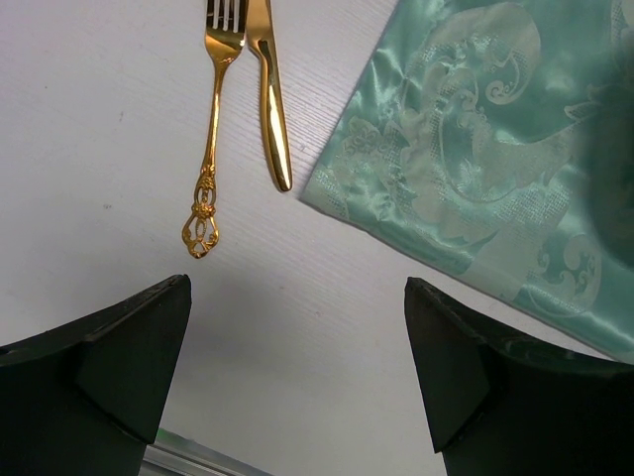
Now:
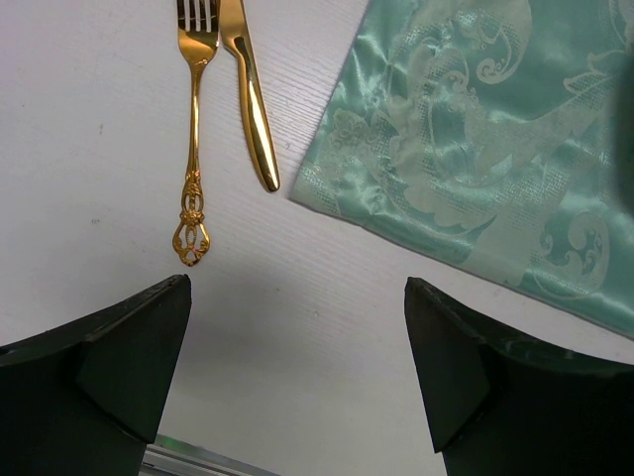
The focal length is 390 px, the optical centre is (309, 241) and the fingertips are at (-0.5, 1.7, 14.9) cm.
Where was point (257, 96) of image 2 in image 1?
[277, 98]
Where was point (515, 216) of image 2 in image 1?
[515, 233]
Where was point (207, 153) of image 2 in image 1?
[224, 149]
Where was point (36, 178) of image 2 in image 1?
[51, 160]
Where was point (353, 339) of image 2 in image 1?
[351, 342]
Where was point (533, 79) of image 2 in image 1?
[536, 104]
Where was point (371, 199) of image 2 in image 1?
[380, 206]
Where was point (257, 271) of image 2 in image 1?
[262, 268]
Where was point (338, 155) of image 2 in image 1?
[350, 160]
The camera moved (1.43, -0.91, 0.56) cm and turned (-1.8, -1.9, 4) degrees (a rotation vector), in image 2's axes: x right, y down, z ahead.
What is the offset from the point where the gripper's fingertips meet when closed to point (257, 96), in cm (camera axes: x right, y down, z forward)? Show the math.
Same point in image 1: (277, 98)
Lens distortion: small
Without the rotation = (277, 98) rotated by (1.8, 1.9, -4) degrees = (279, 87)
Parallax in x = 279 − 257 = 22 px
Pixels from centre = 279 − 309 = -30 px
Depth = (focal length × move right − pixels from centre × move ahead) ÷ parallax = (390 × 1.43 − (-30) × 0.56) ÷ 22 = (557.7 − (-16.8)) ÷ 22 = 574.5 ÷ 22 = 26.1 cm
Right of the camera = (x − centre x) × depth ÷ focal length = (257 − 309) × 26.1 ÷ 390 = -3.5 cm
Down from the camera = (y − centre y) × depth ÷ focal length = (96 − 241) × 26.1 ÷ 390 = -9.7 cm
Offset = (right, down, depth) − fingertips = (-3.5, -9.7, 26.1) − (-0.5, 1.7, 14.9) = (-3.0, -11.4, 11.2) cm
Would the fingertips close on that exact spot? no
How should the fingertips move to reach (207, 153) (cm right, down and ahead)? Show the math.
Same point in image 1: (224, 149)
Lens distortion: small
Without the rotation = (224, 149) rotated by (1.8, 1.9, -4) degrees = (230, 142)
Parallax in x = 230 − 207 = 23 px
Pixels from centre = 230 − 309 = -79 px
Depth = (focal length × move right − pixels from centre × move ahead) ÷ parallax = (390 × 1.43 − (-79) × 0.56) ÷ 23 = (557.7 − (-44.24)) ÷ 23 = 601.94 ÷ 23 = 26.2 cm
Right of the camera = (x − centre x) × depth ÷ focal length = (207 − 309) × 26.2 ÷ 390 = -6.9 cm
Down from the camera = (y − centre y) × depth ÷ focal length = (153 − 241) × 26.2 ÷ 390 = -5.9 cm
Offset = (right, down, depth) − fingertips = (-6.9, -5.9, 26.2) − (-0.5, 1.7, 14.9) = (-6.4, -7.6, 11.3) cm
Would the fingertips close on that exact spot? no
